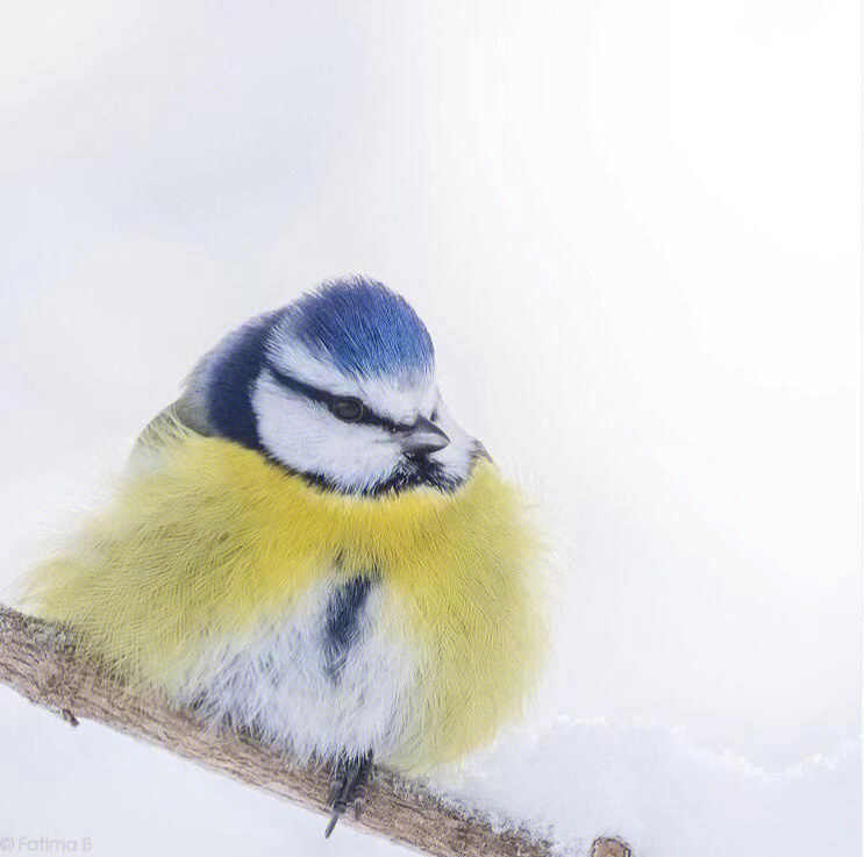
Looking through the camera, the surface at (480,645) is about 25cm away.
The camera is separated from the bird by 24cm.
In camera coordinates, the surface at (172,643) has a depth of 24cm.
